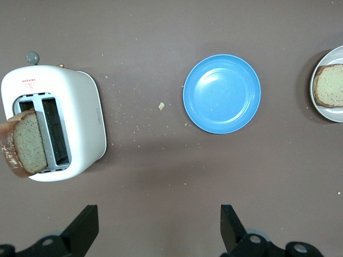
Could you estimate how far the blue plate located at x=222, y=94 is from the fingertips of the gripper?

About 42.7 centimeters

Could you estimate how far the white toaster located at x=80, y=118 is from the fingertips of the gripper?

About 30.6 centimeters

